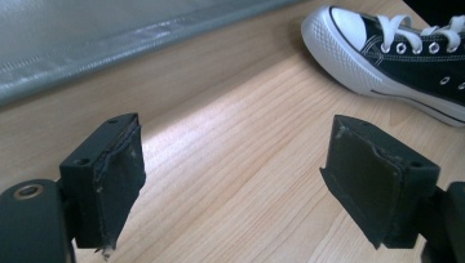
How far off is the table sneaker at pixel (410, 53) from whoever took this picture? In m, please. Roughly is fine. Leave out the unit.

0.28

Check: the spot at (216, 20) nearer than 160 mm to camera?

Nope.

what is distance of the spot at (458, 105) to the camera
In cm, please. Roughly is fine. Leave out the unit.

31

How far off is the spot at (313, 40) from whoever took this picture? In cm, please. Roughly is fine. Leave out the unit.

28

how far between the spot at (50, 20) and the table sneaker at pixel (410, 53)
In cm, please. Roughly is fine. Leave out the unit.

31

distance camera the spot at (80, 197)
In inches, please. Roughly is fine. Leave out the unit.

3

